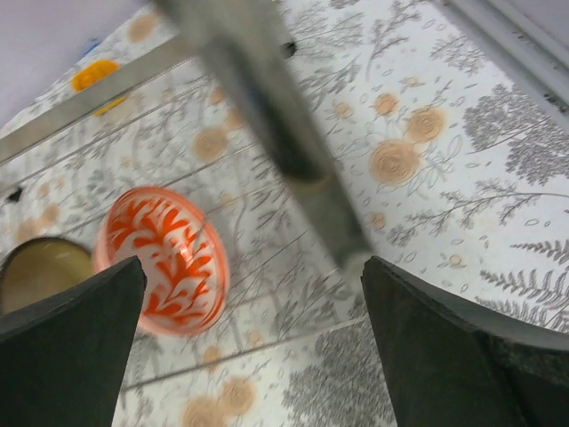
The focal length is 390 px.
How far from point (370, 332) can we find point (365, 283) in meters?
0.17

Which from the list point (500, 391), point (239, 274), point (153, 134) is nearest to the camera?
point (500, 391)

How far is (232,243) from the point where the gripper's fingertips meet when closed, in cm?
21.5

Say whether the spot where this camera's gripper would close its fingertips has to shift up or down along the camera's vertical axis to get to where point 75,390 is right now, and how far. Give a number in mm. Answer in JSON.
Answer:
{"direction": "down", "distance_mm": 23}

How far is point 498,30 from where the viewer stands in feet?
1.12

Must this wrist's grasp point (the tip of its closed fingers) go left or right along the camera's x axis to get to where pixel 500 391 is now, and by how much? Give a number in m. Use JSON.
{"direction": "right", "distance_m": 0.050}

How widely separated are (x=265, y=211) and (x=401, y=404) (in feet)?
0.84

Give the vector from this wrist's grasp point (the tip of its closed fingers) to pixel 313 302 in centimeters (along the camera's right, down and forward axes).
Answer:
(3.6, 5.5, 17.7)

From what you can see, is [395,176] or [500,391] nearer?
[500,391]

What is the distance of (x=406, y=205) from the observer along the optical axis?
0.32 metres

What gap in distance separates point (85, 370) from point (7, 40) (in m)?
0.51

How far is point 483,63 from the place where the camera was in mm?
332

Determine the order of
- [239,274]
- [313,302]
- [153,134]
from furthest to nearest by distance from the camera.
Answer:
[153,134] > [239,274] > [313,302]

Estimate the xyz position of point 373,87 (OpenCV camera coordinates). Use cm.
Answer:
(8.0, -11.4, 35.6)

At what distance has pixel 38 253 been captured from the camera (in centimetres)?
30.3

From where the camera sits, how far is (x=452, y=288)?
11.73 inches

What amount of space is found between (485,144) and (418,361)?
26.4 cm

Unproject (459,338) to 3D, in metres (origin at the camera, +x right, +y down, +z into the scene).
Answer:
(0.036, 0.026, 0.082)

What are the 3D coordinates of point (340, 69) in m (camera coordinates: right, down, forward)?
(0.052, -0.136, 0.370)

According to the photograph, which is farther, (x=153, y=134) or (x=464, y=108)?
(x=153, y=134)

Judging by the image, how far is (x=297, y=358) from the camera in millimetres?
318

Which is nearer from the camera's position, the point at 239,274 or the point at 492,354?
the point at 492,354

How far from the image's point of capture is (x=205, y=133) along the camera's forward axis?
40.0 cm

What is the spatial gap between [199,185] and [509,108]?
27.8cm

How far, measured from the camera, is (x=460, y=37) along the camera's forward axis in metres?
0.34

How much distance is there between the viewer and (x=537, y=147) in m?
0.30

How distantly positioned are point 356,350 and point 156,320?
15.7 cm
